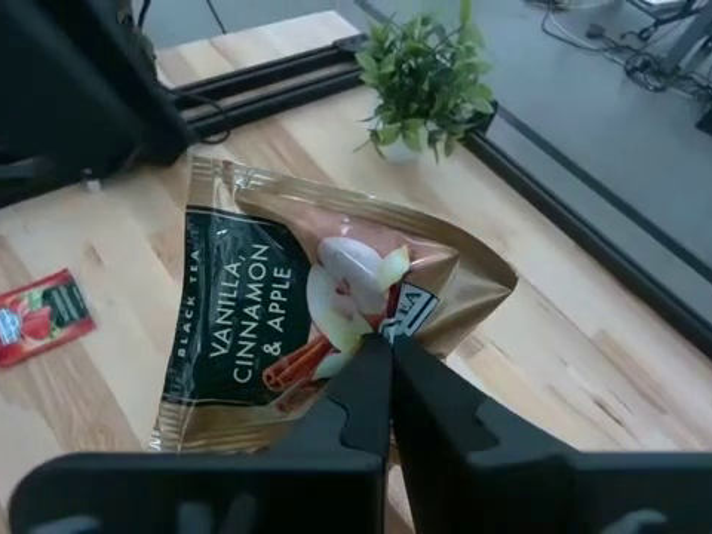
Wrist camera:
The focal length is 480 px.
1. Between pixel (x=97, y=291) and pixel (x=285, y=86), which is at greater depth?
pixel (x=285, y=86)
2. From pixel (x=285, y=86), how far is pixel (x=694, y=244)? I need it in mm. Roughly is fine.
2085
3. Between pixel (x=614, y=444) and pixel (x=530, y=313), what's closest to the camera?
pixel (x=614, y=444)
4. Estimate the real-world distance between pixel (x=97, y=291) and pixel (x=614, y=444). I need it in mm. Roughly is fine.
475
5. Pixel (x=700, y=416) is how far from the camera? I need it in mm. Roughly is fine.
457
